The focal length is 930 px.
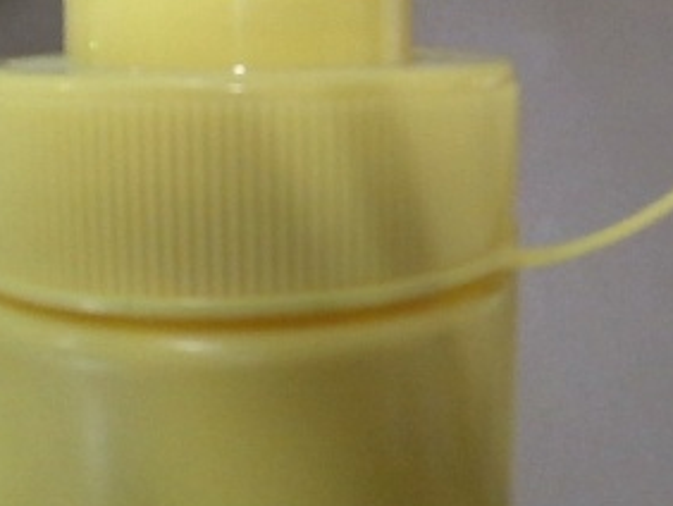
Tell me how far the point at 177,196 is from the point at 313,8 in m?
0.022

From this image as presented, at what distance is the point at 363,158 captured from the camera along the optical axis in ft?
0.255

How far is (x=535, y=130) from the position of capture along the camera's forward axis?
1.452 ft

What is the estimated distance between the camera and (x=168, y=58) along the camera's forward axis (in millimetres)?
81

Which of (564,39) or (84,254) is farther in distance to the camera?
(564,39)

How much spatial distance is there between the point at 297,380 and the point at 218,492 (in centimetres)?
1.2

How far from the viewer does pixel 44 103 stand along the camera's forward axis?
7.8cm

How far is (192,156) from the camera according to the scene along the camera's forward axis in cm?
7.5

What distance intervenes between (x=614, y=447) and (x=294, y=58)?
416 mm

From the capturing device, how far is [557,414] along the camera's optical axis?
1.496ft

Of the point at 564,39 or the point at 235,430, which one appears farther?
the point at 564,39

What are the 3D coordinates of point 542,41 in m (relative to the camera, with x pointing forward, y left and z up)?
(0.438, -0.100, 0.102)

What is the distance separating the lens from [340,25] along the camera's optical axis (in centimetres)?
8.4

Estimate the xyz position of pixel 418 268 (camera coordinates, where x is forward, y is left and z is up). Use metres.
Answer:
(0.083, -0.007, -0.001)

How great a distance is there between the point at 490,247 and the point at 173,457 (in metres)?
0.284

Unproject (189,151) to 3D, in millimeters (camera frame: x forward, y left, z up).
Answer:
(75, 12, 8)

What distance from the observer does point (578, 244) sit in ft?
1.462

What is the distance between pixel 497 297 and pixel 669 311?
9.5 centimetres

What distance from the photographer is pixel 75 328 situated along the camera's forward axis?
0.265ft

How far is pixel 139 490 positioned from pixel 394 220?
3.3 centimetres

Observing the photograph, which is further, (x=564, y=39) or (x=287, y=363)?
(x=564, y=39)
